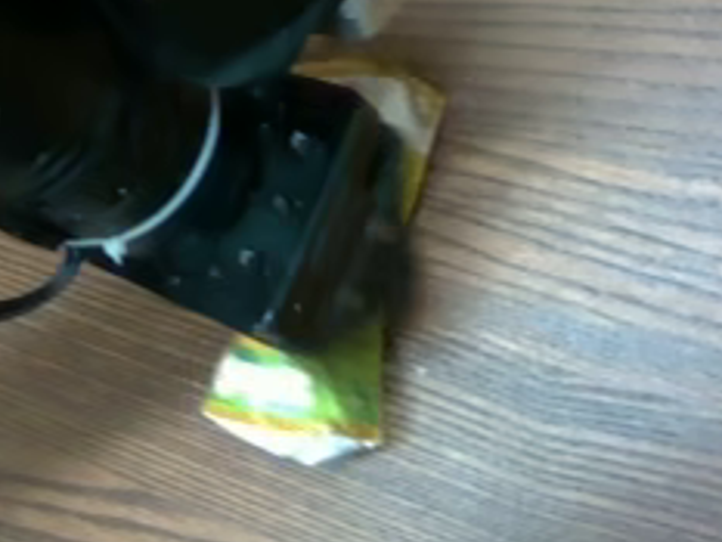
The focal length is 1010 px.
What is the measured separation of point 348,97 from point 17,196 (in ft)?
0.299

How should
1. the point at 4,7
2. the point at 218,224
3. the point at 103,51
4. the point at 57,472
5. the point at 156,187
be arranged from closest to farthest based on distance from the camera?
the point at 4,7
the point at 103,51
the point at 156,187
the point at 218,224
the point at 57,472

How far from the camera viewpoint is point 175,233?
0.834 feet

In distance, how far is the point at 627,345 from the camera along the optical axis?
0.359 meters

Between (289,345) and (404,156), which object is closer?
(289,345)

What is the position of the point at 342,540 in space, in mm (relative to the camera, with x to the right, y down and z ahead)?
(-8, 98, 375)

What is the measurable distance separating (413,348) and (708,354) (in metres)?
0.095

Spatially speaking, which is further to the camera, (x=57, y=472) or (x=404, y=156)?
(x=57, y=472)

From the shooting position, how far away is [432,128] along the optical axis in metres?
0.375

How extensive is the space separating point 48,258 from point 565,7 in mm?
229

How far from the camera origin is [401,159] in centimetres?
36.0

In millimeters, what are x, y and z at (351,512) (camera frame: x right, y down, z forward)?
(-5, 88, 375)

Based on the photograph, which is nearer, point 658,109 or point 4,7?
point 4,7

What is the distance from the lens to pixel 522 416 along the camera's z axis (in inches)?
14.34

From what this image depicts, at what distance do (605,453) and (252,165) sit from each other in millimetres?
169

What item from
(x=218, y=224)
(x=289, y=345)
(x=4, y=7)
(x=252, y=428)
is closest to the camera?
(x=4, y=7)

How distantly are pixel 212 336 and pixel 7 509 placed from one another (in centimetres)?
11.8

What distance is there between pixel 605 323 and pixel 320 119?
147 millimetres

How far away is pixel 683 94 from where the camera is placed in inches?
14.35

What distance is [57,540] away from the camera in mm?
402

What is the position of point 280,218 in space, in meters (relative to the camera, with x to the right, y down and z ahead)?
(-0.021, -0.014, 0.259)

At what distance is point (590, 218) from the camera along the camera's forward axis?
36.7cm

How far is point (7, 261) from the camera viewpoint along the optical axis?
1.390 ft
